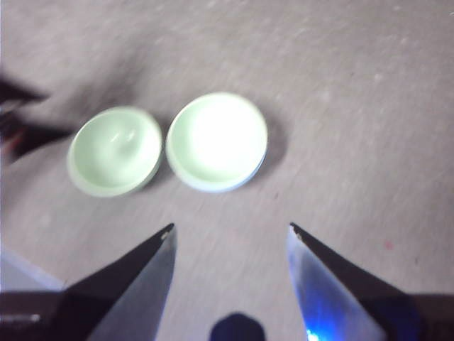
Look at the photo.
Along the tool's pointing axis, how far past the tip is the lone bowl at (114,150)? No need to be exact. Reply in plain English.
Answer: That'd be 379 mm.
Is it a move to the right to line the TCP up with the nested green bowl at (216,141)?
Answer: no
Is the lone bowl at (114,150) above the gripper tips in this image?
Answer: Yes.
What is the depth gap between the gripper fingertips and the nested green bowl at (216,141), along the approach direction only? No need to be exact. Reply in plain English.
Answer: 368 mm more.
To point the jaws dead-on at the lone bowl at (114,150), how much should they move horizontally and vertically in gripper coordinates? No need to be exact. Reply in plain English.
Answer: It's 190 mm to the left and 87 mm down.
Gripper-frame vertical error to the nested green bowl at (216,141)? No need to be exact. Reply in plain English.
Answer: Shift 67 mm down.
